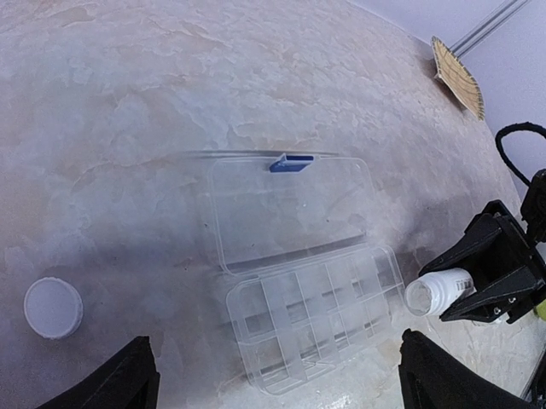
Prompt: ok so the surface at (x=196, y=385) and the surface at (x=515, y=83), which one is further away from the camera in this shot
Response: the surface at (x=515, y=83)

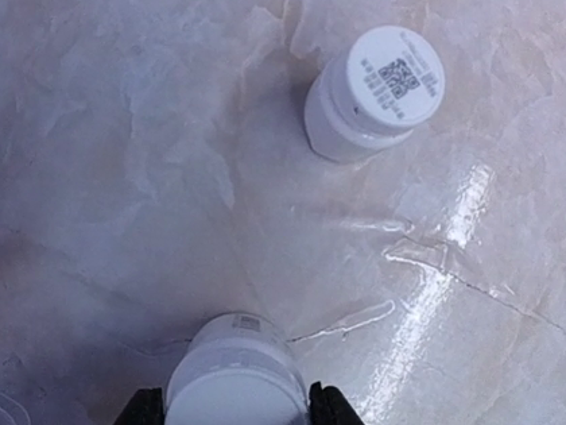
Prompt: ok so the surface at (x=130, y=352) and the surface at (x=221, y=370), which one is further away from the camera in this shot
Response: the surface at (x=130, y=352)

